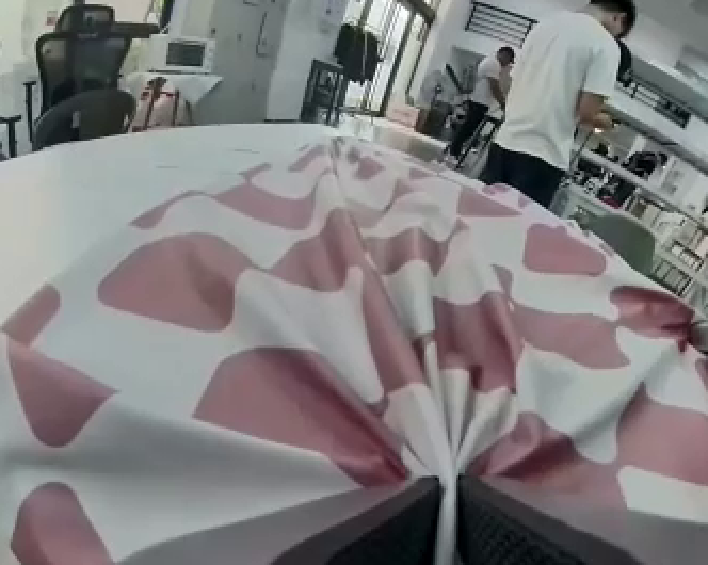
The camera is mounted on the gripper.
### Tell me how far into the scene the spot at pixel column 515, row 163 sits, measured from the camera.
about 1.197m

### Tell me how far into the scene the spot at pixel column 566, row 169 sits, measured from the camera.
about 1.122m

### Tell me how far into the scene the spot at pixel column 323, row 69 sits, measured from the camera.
about 4.024m

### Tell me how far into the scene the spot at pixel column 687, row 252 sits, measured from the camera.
about 2.284m

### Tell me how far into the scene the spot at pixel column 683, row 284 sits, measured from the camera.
about 2.201m

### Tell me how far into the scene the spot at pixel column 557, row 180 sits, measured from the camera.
about 1.148m

